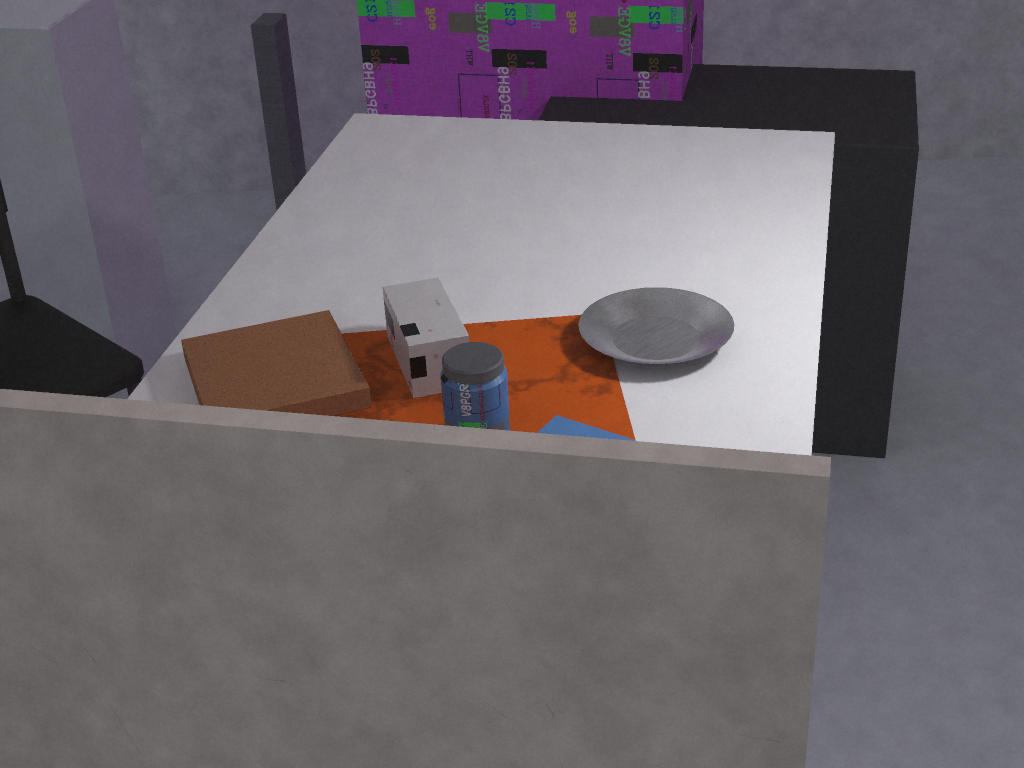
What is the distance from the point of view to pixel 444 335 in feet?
5.116

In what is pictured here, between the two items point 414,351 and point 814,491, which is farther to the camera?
point 414,351

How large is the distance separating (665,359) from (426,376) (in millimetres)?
263

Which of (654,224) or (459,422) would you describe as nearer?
(459,422)

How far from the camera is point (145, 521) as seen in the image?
963mm

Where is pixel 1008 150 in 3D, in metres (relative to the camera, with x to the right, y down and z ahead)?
(1.438, -0.676, 4.284)

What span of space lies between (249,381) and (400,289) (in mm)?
201

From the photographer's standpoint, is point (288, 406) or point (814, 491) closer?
point (814, 491)

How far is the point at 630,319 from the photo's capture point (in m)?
1.696

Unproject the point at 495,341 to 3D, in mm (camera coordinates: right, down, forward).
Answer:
(-19, -48, 1675)

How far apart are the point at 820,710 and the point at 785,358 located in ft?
3.342

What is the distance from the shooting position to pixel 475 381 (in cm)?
143.6

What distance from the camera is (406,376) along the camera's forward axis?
5.249ft

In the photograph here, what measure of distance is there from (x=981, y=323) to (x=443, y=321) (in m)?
2.239

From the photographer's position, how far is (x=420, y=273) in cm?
182.7

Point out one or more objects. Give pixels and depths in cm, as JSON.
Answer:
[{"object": "box", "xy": [278, 368], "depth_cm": 159.4}]

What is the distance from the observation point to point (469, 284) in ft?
5.894

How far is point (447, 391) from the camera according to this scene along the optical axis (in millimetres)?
1454
